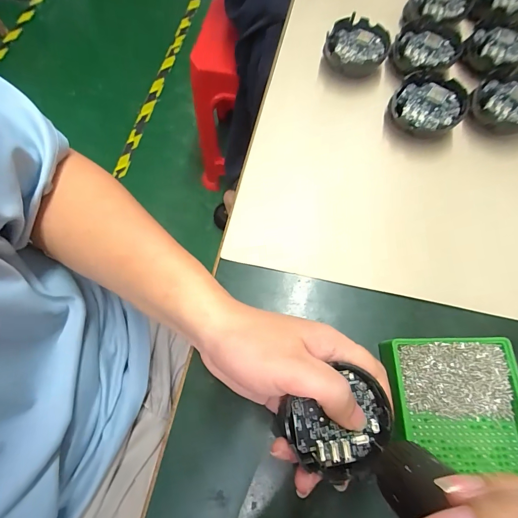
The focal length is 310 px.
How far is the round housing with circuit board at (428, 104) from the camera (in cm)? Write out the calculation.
Edge pixels: (387, 106), (468, 105)
Real size: about 8.6 cm
Apparent size = sqrt((468 - 387)^2 + (106 - 105)^2) = 81 px
Depth = focal length * real size / apparent size = 310 * 8.6 / 81 = 32.9 cm
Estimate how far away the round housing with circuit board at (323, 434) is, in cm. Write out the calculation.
Edge pixels: (296, 460), (386, 394)
Real size: about 7.4 cm
Apparent size = sqrt((386 - 296)^2 + (460 - 394)^2) = 112 px
Depth = focal length * real size / apparent size = 310 * 7.4 / 112 = 20.5 cm
